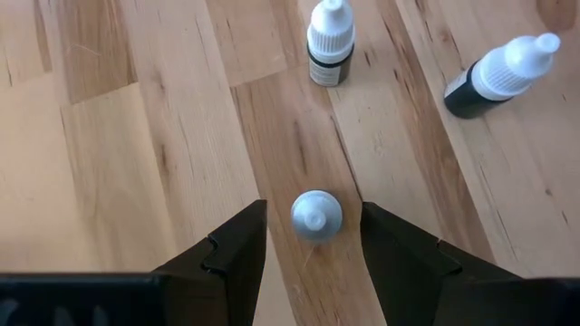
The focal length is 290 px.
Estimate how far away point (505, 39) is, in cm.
13.2
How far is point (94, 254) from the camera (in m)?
0.140
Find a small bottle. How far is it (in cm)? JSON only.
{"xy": [500, 76], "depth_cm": 9.5}
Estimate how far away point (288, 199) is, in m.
0.134
